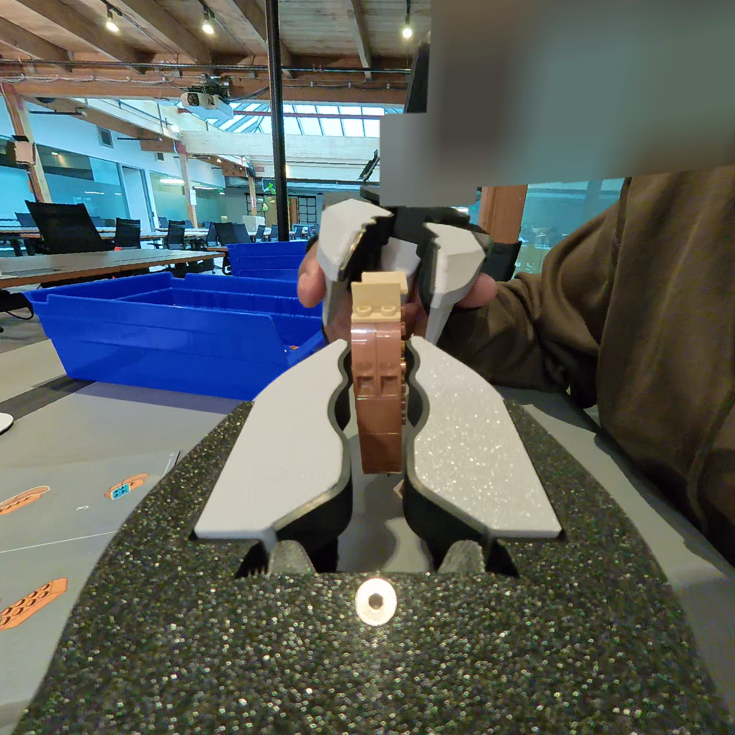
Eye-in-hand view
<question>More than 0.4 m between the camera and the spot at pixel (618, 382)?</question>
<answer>nope</answer>
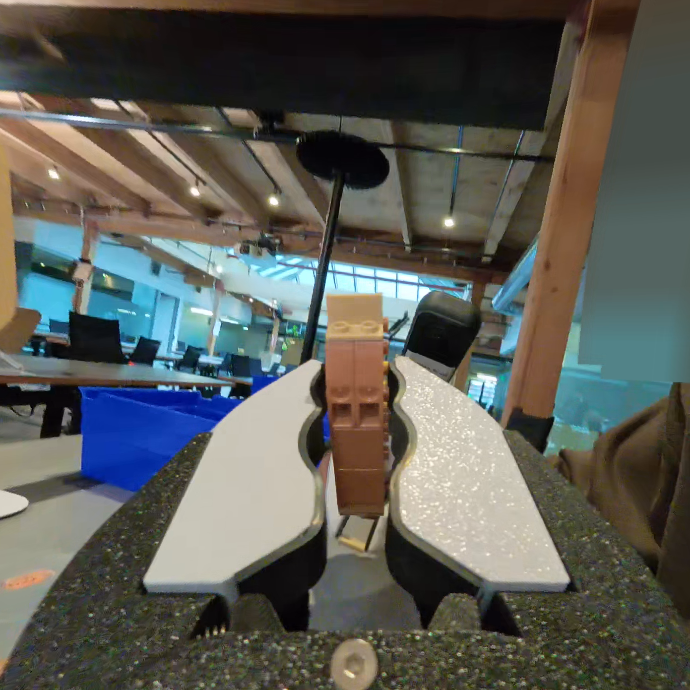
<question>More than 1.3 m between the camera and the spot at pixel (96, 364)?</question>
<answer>yep</answer>
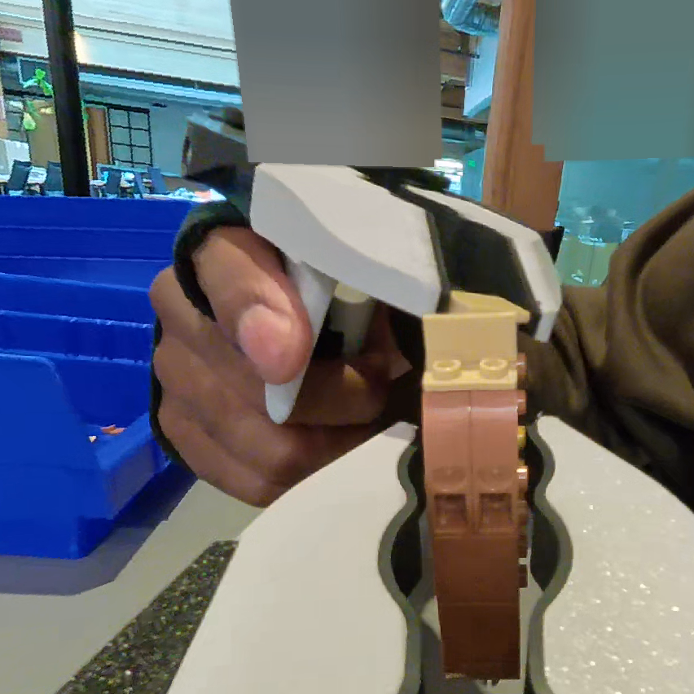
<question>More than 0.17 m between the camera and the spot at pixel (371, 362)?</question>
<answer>yep</answer>
